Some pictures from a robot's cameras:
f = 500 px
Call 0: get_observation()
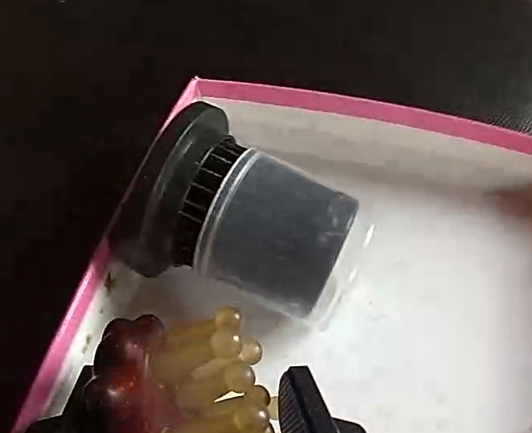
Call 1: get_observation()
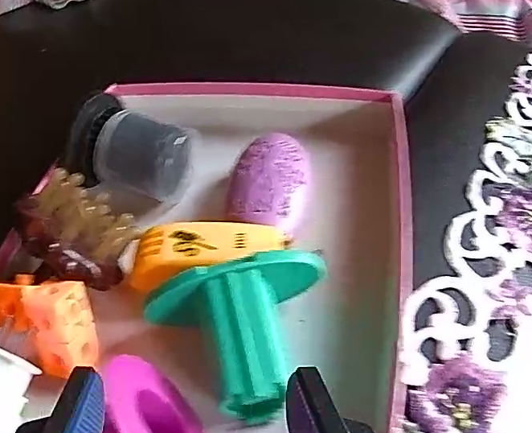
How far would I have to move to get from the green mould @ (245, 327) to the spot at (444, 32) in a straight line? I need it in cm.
36.3
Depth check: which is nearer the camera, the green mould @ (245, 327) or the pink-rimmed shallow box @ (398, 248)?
green mould
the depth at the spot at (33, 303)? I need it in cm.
18.5
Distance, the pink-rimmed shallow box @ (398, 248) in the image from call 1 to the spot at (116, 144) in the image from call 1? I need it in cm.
15.2
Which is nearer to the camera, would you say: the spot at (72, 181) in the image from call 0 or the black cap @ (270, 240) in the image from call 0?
black cap @ (270, 240) in the image from call 0
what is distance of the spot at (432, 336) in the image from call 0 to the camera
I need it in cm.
15.7
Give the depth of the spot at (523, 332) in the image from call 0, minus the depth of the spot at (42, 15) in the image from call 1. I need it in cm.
-36.2
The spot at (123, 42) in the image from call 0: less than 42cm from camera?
yes
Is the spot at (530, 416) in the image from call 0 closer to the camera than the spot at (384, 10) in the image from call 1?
yes
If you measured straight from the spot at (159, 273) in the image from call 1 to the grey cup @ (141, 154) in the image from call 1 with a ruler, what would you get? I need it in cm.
7.2
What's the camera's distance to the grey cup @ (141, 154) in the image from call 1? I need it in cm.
25.1
